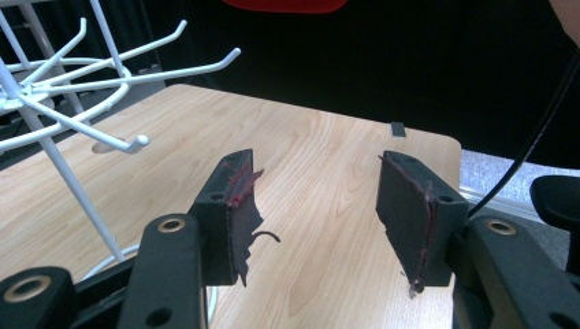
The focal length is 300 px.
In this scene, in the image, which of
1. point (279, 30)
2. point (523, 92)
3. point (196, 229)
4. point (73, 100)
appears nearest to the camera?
point (196, 229)

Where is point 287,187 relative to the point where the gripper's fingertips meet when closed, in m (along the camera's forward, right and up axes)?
(0.279, -0.013, -0.021)

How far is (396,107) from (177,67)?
1.103 meters

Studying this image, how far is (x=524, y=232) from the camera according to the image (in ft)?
0.216

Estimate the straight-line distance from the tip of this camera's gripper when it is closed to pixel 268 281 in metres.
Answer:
0.200

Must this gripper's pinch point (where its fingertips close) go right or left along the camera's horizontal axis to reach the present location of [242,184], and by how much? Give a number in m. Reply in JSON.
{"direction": "left", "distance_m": 0.024}

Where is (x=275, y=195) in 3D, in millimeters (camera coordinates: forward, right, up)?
(380, -19, -38)

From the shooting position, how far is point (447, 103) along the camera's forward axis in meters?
1.213

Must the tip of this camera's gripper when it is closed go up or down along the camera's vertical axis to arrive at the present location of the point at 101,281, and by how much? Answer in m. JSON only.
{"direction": "down", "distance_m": 0.018}

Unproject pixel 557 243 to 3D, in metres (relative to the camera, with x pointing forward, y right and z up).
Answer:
(1.040, 0.942, -0.275)

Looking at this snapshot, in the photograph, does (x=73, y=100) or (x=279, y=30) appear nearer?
(x=279, y=30)

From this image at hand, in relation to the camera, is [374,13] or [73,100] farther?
[73,100]

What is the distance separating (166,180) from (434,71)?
44.45 inches

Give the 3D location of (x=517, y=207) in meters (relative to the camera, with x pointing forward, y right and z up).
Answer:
(1.170, 0.904, -0.168)

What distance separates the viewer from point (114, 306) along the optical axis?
0.062 meters

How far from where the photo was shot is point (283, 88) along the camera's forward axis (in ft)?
4.921

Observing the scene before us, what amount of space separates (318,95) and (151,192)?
3.798 ft

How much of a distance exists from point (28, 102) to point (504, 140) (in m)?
1.463

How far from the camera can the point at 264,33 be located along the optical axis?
4.530 feet

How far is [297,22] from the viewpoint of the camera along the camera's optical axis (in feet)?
4.214

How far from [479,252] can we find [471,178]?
1.460m

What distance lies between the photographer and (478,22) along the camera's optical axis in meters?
1.023

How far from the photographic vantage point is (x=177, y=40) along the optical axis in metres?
1.459

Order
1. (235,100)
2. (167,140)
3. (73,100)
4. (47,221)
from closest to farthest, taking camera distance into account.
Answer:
(47,221)
(167,140)
(235,100)
(73,100)

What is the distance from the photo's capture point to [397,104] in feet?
4.265

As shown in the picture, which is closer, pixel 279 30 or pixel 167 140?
pixel 167 140

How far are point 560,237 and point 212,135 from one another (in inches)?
49.97
